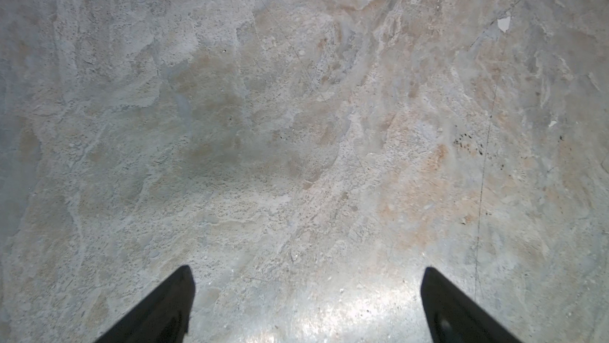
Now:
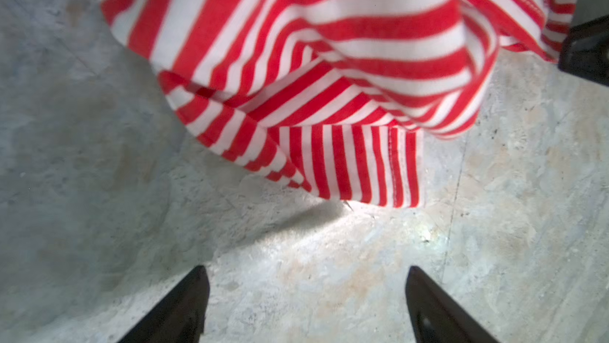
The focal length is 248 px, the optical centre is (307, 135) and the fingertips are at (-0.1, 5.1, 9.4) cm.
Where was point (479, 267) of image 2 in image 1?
[505, 260]
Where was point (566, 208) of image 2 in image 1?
[572, 238]
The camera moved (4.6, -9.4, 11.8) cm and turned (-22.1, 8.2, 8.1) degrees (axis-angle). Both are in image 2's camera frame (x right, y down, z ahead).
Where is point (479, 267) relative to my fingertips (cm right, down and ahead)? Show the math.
Match in image 1: (505, 260)
Lens distortion: small
Corrected for the turn = (505, 260) rotated by (22.1, -8.2, -8.1) degrees = (446, 128)
Shift in y = 128 − 267 = -139 px
Pixels from centre = 128 − 135 = -7 px
Depth = (focal length × move down − pixels from centre × move ahead) / shift = (248 × (-9.4) − (-7) × 11.8) / (-139) = (-2331.2 − (-82.6)) / (-139) = -2248.6 / (-139) = 16.2 cm
Right of the camera ≈ 11.3 cm
Down from the camera ≈ 8.1 cm
Offset = (right, down, depth) − fingertips = (11.3, 8.1, 16.2) − (-0.1, 5.1, 9.4) = (11.4, 3.0, 6.8) cm
Between the fingers? no
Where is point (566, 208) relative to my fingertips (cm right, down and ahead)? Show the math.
Match in image 1: (572, 238)
Lens distortion: small
Corrected for the turn = (572, 238) rotated by (22.1, -8.2, -8.1) degrees = (499, 102)
Shift in y = 102 − 208 = -106 px
Pixels from centre = 102 − 135 = -33 px
Depth = (focal length × move down − pixels from centre × move ahead) / shift = (248 × (-9.4) − (-33) × 11.8) / (-106) = (-2331.2 − (-389.4)) / (-106) = -1941.8 / (-106) = 18.3 cm
Right of the camera ≈ 19.3 cm
Down from the camera ≈ 5.0 cm
Offset = (right, down, depth) − fingertips = (19.3, 5.0, 18.3) − (-0.1, 5.1, 9.4) = (19.4, -0.1, 8.9) cm
Between the fingers? no
